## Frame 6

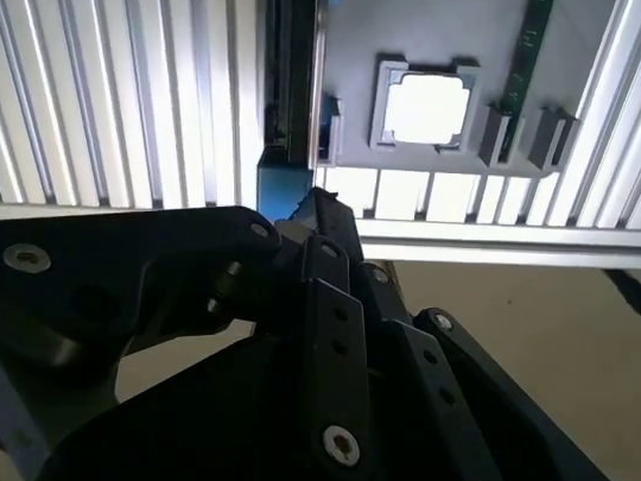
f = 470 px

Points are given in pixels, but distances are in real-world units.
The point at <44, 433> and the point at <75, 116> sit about 30.8 cm from each other.
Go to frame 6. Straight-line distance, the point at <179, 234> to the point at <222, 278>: 1.6 cm.
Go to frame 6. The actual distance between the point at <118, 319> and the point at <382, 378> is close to 5.2 cm.
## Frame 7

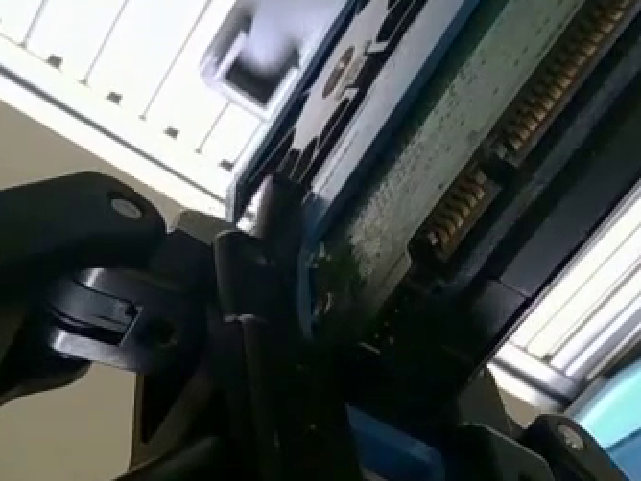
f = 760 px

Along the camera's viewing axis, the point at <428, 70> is 12.5 cm out.
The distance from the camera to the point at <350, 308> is 11.6 cm.
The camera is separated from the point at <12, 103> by 46.9 cm.
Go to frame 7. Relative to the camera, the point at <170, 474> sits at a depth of 8.1 cm.
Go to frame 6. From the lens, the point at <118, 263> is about 8.1 cm away.
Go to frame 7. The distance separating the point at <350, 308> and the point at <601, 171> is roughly 4.1 cm.
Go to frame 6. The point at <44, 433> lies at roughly 6.0 cm from the camera.
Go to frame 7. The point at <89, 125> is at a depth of 47.7 cm.
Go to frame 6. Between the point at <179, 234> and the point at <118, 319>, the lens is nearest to the point at <118, 319>.
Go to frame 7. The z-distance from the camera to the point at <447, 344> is 11.2 cm.
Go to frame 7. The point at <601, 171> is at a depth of 10.1 cm.
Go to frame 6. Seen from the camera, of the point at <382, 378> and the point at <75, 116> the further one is the point at <75, 116>.
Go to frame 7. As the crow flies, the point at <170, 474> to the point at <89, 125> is 42.8 cm.
